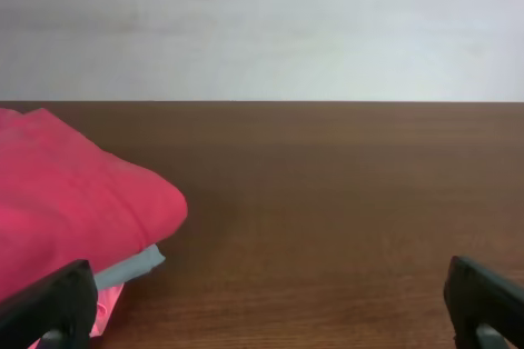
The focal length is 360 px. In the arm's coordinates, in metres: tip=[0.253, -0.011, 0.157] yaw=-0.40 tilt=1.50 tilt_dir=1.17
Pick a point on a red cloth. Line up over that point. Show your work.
Red cloth: at (33, 203)
Spot straight below the gripper: below the image
Offset right in the image ≈ -0.135 m
Offset up in the image ≈ 0.095 m
Image right, in the arm's axes = (cos(yaw), sin(yaw)) = (cos(-0.40), sin(-0.40)) = (0.921, -0.389)
Image up, in the arm's axes = (-sin(yaw), cos(yaw)) = (0.389, 0.921)
Move = offset right × image right + offset up × image up = -0.135 × (0.921, -0.389) + 0.095 × (0.389, 0.921) = (-0.087, 0.140) m
Target = tip + move = (0.253, -0.011) + (-0.087, 0.140) = (0.166, 0.129) m
Distance to move = √((-0.087)² + 0.140²) = 0.165 m
Lined up to begin with (within 0.02 m)? 0.165 ≥ 0.02, so no
